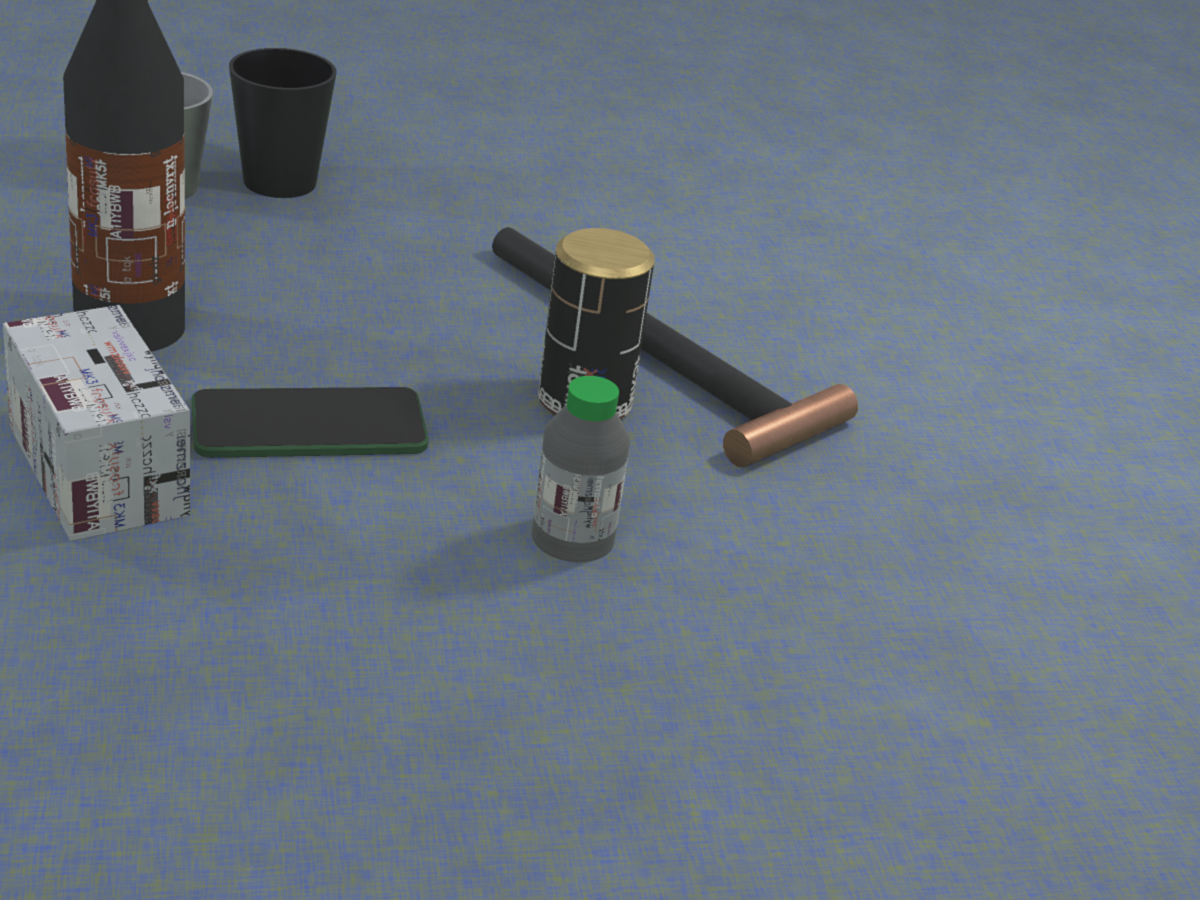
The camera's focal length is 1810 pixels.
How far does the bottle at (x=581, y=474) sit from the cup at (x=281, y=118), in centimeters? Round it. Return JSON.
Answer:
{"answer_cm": 50}
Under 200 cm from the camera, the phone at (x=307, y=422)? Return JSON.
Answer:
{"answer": true}
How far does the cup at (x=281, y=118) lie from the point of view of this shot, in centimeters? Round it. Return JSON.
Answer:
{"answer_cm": 142}
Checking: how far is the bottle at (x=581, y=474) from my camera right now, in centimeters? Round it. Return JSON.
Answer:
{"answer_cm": 108}
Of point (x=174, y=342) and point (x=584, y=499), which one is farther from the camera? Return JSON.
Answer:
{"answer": "point (x=174, y=342)"}
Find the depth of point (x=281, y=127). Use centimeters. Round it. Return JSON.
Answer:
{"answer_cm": 143}
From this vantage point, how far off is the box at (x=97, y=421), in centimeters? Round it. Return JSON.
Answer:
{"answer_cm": 104}
